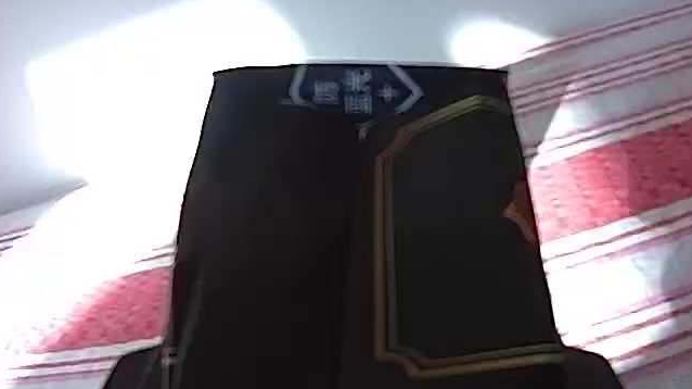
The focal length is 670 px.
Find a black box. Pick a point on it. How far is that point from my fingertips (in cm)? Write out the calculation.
Where the fingertips would meet: at (363, 311), depth ~ 12.9 cm
Black box: at (362, 341), depth ~ 8.3 cm
Forward = object depth - fingertip depth = 8.3 - 12.9 = -4.6 cm
Right of the fingertips ~ 0.0 cm
Down from the fingertips ~ -0.9 cm
Total distance = sqrt(forward**2 + right**2 + down**2) = sqrt((-4.6)**2 + 0.0**2 + (-0.9)**2) = 4.7 cm
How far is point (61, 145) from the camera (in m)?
0.448
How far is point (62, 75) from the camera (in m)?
0.420
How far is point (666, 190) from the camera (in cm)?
26.0
